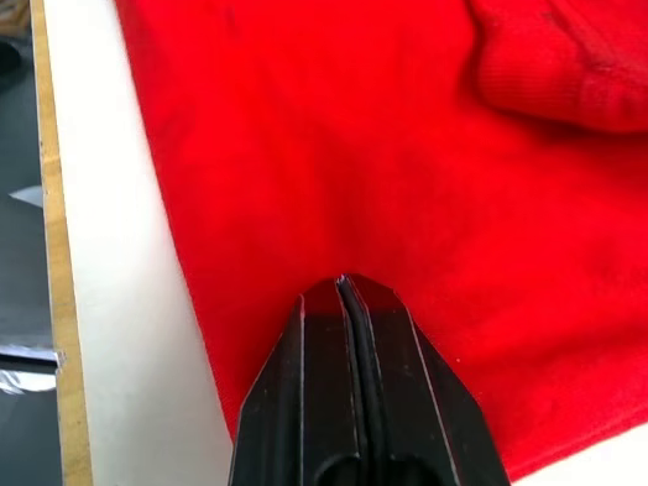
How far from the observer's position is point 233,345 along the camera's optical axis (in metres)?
0.096

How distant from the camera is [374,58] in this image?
12.6 cm

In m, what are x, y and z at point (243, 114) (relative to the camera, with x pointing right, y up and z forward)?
(-0.021, 0.032, 0.120)

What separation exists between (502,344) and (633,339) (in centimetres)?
2.4

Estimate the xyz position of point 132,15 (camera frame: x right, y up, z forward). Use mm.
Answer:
(-60, 71, 147)

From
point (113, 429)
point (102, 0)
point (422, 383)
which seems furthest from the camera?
point (102, 0)

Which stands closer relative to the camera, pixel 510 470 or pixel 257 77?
pixel 510 470

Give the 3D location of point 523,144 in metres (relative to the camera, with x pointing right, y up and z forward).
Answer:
(0.046, 0.023, 0.111)

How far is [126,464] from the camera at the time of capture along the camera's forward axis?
0.306 feet

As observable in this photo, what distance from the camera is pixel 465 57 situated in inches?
4.82

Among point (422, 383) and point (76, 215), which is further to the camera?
point (76, 215)

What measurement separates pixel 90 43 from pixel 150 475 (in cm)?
13.1

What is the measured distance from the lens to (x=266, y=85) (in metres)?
0.126

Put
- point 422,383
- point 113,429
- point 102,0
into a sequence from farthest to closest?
point 102,0 > point 113,429 > point 422,383

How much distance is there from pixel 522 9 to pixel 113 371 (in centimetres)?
13.3

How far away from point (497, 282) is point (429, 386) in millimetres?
39

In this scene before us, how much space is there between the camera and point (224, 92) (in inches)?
4.89

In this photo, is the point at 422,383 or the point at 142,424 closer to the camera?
the point at 422,383

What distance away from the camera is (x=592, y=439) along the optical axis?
0.084m

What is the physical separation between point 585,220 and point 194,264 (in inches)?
3.28

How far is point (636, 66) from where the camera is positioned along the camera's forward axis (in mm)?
110

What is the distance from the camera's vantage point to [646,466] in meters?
0.084
